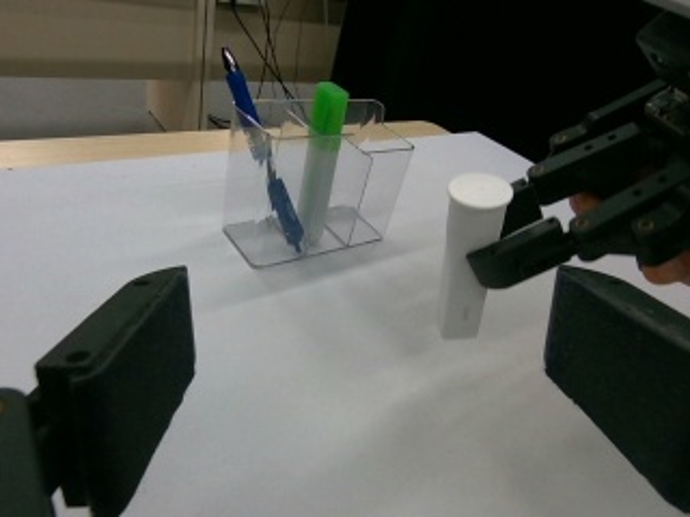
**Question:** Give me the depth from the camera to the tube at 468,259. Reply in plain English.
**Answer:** That's 20.9 cm.

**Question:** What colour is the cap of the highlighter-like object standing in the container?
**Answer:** Bright green

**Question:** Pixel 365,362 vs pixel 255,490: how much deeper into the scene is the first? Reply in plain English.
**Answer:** By about 7.7 cm.

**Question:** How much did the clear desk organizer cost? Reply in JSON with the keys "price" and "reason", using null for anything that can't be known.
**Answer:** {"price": null, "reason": "The photo can't show what the organizer cost."}

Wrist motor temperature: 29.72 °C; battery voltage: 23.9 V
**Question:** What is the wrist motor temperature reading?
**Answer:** 29.72 °C

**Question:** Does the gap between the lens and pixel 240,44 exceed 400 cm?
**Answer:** nope

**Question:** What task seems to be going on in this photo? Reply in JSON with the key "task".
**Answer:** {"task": "a gripper is holding or handling an upright cylinder on a table"}

